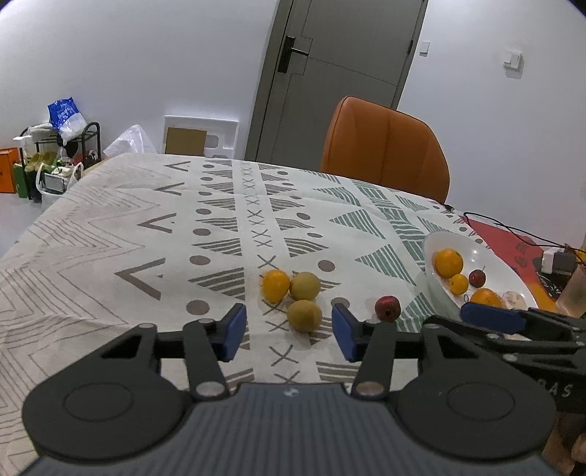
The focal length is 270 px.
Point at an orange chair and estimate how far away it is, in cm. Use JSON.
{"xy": [384, 147], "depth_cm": 76.3}
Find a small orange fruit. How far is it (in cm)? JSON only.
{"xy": [275, 285], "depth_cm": 22.4}
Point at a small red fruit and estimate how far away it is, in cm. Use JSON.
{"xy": [387, 308], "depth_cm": 23.0}
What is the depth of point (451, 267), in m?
0.294
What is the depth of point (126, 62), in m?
1.123
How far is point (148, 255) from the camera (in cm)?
22.7
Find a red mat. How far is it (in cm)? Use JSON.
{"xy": [512, 242], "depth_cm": 54.5}
